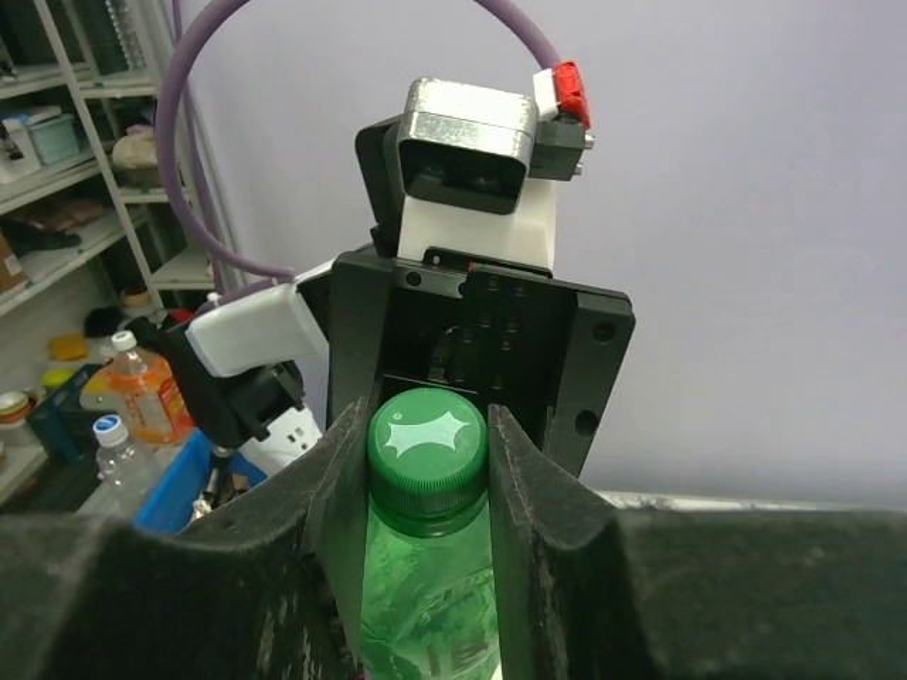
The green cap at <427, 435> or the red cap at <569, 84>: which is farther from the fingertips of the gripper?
The red cap.

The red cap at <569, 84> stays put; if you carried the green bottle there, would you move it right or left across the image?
Right.

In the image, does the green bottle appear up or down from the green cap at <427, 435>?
Down.

